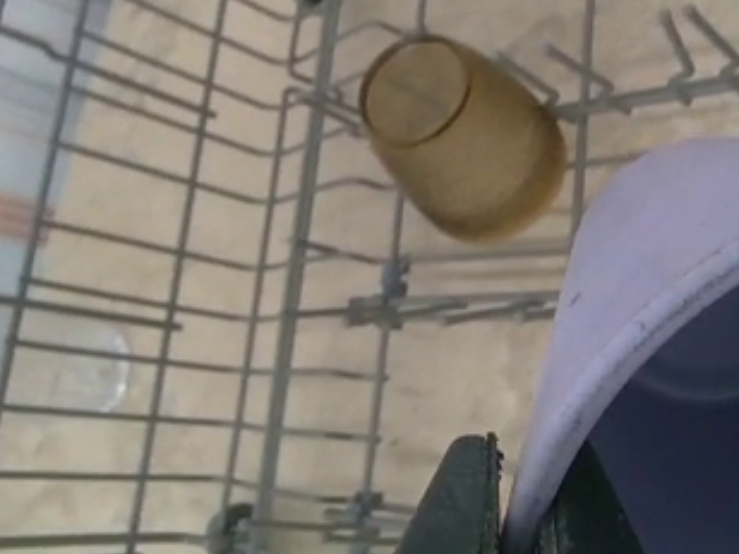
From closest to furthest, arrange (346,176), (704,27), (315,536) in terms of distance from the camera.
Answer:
1. (704,27)
2. (315,536)
3. (346,176)

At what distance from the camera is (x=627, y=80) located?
0.44m

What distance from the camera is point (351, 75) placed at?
53.4 centimetres

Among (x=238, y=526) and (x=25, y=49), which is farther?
(x=25, y=49)

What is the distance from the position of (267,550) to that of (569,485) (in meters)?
0.49

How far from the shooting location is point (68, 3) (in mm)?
869

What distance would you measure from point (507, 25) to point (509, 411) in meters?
0.21

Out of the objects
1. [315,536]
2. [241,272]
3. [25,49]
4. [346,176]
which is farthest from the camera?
[25,49]

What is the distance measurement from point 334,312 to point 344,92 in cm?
16.8

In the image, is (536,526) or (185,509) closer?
(536,526)

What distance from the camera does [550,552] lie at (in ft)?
0.24

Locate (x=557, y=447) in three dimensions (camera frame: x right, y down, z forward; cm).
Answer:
(1.6, 1.4, 7.8)

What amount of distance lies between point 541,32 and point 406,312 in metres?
0.16

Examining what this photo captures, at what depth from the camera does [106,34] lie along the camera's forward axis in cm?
83.7

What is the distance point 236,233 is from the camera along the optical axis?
642 millimetres

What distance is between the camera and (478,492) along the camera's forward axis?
3.18 inches

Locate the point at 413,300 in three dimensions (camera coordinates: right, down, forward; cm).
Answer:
(2.2, 1.1, 46.9)

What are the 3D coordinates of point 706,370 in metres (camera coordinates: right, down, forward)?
(0.069, 0.020, 0.190)

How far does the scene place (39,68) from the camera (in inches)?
33.82

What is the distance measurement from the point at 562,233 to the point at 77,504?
16.66 inches

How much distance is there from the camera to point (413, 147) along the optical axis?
35.8cm

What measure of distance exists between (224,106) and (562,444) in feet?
2.08

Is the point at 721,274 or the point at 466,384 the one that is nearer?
the point at 721,274
